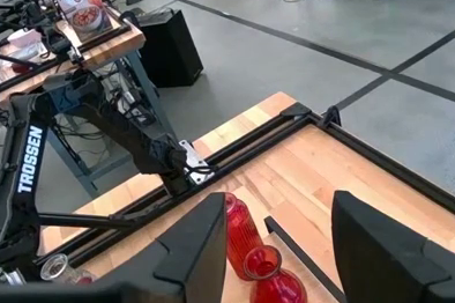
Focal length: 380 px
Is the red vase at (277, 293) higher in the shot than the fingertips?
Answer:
No.
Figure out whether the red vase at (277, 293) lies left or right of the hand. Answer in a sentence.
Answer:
Aligning the TCP with the red vase at (277, 293) requires a shift to the right.
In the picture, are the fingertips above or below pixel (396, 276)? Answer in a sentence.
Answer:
The fingertips appear above pixel (396, 276) in the picture.
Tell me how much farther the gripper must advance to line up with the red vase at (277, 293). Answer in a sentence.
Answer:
The fingertips would draw level with the red vase at (277, 293) after a forward move of 242 millimetres.
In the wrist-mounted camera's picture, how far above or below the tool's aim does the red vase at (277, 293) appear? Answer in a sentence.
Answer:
Measured in the wrist cam image, the red vase at (277, 293)'s vertical distance from the end effector's aim line is 241 millimetres down.
